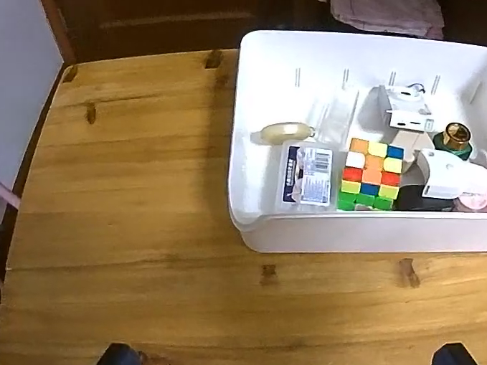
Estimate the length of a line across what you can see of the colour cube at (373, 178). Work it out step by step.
Physical span ≈ 5.4 cm
Edges: (343, 172), (399, 183)
Apparent span = √((399 - 343)² + (183 - 172)²) = 57 px
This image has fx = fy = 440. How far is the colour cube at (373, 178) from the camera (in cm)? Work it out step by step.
Distance from the camera = focal length × physical span / apparent span = 440 × 5.4 / 57 = 41.7 cm
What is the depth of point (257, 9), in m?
1.309
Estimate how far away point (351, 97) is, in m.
0.526
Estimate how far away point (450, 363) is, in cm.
10.3
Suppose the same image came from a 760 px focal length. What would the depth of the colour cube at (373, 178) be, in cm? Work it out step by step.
Distance from the camera = focal length × physical span / apparent span = 760 × 5.4 / 57 = 72.0 cm
